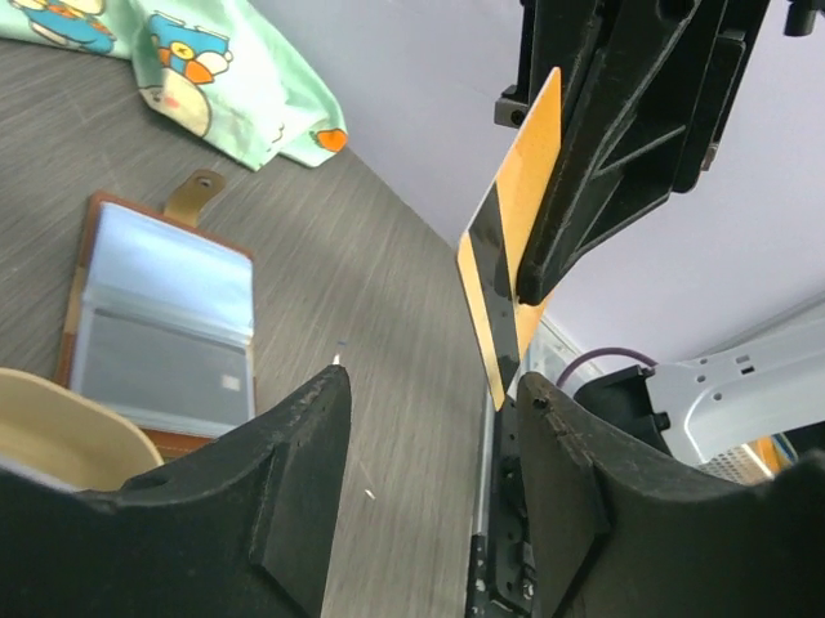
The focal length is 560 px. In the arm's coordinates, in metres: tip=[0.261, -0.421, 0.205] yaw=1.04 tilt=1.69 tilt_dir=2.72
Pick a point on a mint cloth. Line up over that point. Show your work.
Mint cloth: at (226, 77)
Going straight down, the gripper lands at: (431, 379)
Gap right in the image ≈ -0.096 m
Gap up in the image ≈ 0.324 m
Image right, in the arm's axes = (cos(yaw), sin(yaw)) = (cos(1.04), sin(1.04)) = (0.506, 0.862)
Image up, in the arm's axes = (-sin(yaw), cos(yaw)) = (-0.862, 0.506)
Move = gap right · image right + gap up · image up = -0.096 · (0.506, 0.862) + 0.324 · (-0.862, 0.506) = (-0.328, 0.081) m
Target = tip + move = (0.261, -0.421) + (-0.328, 0.081) = (-0.067, -0.340) m
Distance to move = √((-0.328)² + 0.081²) = 0.338 m
Already lined up (within 0.02 m)? 0.338 ≥ 0.02, so no
